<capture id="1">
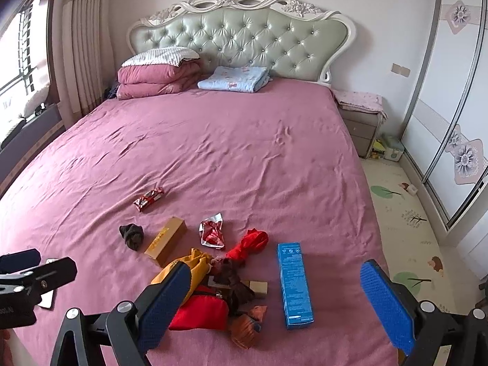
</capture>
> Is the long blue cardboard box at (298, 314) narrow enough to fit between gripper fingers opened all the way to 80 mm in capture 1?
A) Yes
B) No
A) Yes
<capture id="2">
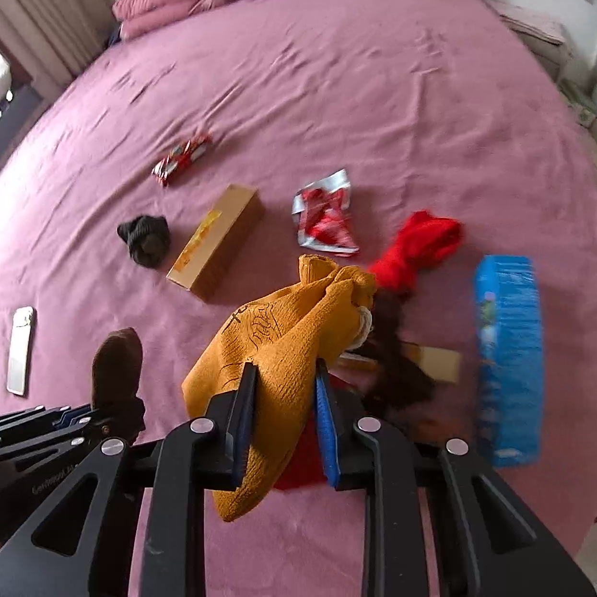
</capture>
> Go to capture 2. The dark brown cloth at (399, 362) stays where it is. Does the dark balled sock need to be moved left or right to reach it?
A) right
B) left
A) right
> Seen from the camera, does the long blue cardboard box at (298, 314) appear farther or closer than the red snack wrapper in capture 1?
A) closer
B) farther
A) closer
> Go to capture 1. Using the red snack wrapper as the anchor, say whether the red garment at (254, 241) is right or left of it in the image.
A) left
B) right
B) right
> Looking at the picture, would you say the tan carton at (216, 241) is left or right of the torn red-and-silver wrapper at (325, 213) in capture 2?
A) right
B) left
B) left
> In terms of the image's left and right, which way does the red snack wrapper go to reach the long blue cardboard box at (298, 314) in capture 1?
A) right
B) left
A) right
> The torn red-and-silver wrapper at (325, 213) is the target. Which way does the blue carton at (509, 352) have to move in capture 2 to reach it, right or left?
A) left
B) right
A) left
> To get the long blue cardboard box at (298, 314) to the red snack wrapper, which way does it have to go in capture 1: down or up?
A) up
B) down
A) up
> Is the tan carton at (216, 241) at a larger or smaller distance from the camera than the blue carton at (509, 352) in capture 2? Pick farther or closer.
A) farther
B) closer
A) farther
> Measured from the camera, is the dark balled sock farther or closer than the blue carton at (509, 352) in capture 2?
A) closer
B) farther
B) farther
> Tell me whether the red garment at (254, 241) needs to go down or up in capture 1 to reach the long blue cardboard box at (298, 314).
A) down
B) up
A) down
